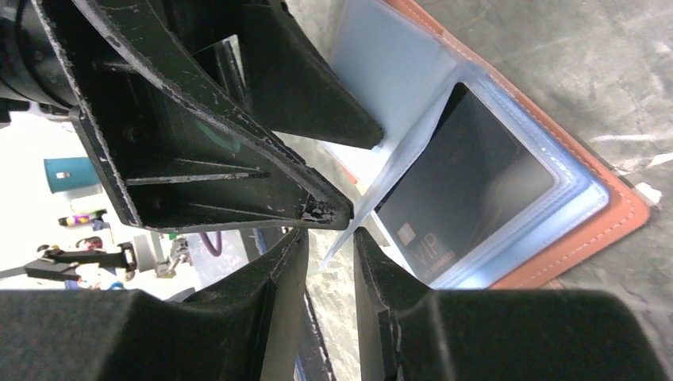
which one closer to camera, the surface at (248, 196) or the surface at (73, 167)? surface at (248, 196)
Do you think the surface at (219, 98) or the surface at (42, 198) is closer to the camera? surface at (219, 98)
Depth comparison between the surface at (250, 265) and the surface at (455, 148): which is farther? surface at (455, 148)
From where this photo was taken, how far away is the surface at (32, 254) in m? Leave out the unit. 2.182
